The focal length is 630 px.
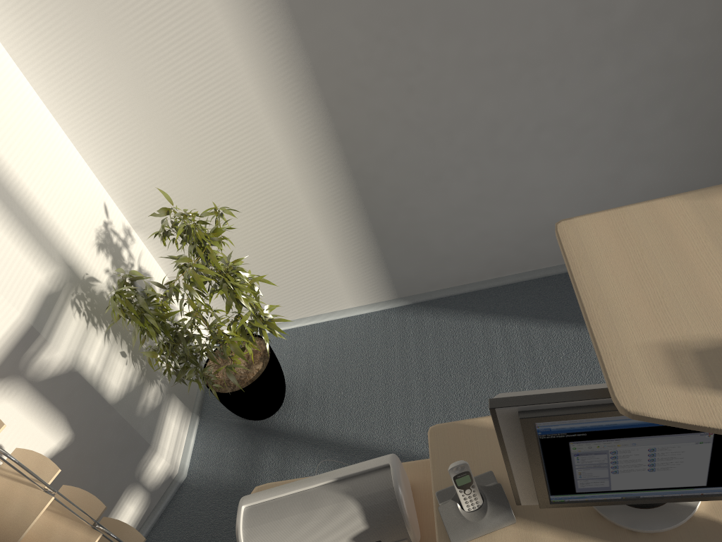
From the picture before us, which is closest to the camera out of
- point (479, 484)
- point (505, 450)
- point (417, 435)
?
point (505, 450)

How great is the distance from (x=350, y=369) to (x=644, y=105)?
1.69 m

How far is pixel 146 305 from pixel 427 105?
1.30 m

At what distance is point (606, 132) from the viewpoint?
2518 mm

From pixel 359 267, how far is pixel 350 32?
1.15 meters

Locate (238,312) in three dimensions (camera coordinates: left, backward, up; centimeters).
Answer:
(51, -260, -17)

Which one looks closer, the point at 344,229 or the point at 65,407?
the point at 65,407

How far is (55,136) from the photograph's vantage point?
247 cm

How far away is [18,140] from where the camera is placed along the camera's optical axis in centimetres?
226

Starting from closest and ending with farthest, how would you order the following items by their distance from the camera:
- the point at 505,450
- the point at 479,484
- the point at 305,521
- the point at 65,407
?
the point at 505,450 → the point at 479,484 → the point at 305,521 → the point at 65,407

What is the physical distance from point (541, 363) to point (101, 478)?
1.86 meters

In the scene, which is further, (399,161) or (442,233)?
(442,233)

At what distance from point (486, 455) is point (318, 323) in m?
1.85

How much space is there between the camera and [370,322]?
3.15 meters

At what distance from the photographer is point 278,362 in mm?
2843

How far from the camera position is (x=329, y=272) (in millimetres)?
3055

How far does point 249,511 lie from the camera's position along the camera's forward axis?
5.19ft

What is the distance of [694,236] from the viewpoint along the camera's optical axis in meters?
1.02

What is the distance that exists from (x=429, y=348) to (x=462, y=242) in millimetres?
517

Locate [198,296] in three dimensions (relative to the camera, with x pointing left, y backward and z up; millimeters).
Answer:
(594, -2285, -94)

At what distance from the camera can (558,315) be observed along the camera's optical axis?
112 inches

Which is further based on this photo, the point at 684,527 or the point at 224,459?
the point at 224,459

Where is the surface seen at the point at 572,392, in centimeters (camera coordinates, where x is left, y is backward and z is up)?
(-36, -107, -21)
